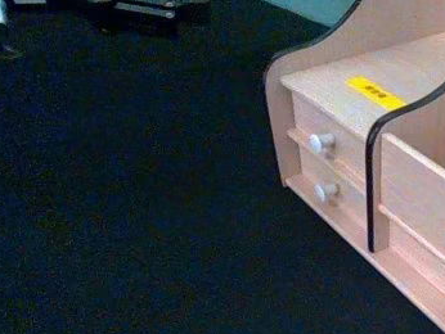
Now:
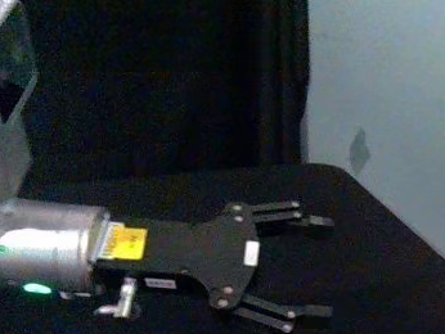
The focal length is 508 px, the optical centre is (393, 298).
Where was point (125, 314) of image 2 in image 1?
[1, 21]
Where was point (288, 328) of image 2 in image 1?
[171, 14]
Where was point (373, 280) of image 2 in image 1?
[254, 47]
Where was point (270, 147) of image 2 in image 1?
out of view
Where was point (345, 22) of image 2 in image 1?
out of view
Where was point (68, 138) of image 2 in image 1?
out of view
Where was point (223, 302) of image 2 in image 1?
out of view
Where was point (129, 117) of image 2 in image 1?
out of view
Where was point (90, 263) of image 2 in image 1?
out of view
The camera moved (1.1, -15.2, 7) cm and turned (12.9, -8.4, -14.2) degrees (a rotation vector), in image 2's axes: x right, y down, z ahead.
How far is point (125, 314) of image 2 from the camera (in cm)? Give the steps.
Same point in image 1: (1, 21)
Lens distortion: small
Without the rotation = (1, 21) rotated by (-12.9, 8.4, 14.2) degrees = (190, 108)
Parallax in y = 108 - 314 = -206 px
Pixels from centre = 108 - 298 = -190 px
Depth = (focal length · move down - pixels from centre · move ahead) / parallax = (508 · (-15.2) - (-190) · 7) / (-206) = (-7721.6 - (-1330)) / (-206) = -6391.6 / (-206) = 31.0 cm
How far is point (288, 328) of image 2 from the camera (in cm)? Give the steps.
Same point in image 1: (171, 14)
Lens distortion: small
Without the rotation = (171, 14) rotated by (-12.9, 8.4, 14.2) degrees = (323, 127)
Parallax in y = 127 - 328 = -201 px
Pixels from centre = 127 - 298 = -171 px
Depth = (focal length · move down - pixels from centre · move ahead) / parallax = (508 · (-15.2) - (-171) · 7) / (-201) = (-7721.6 - (-1197)) / (-201) = -6524.6 / (-201) = 32.5 cm
